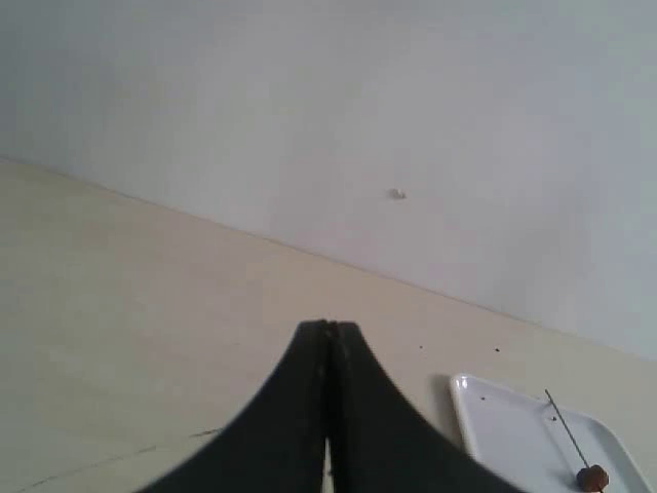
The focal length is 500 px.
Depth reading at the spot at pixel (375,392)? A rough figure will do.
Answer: Approximately 3 inches
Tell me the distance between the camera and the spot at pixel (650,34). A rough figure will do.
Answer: Approximately 22 inches
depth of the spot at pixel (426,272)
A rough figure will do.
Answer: Approximately 28 inches
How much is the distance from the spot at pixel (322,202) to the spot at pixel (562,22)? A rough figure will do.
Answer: Approximately 13 inches
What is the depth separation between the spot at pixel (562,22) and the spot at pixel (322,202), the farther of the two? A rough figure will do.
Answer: Approximately 4 inches
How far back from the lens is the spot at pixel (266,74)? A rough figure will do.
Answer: Approximately 23 inches
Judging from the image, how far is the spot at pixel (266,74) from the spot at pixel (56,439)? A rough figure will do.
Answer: Approximately 16 inches
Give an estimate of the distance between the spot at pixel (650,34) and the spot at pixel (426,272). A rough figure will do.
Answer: Approximately 15 inches
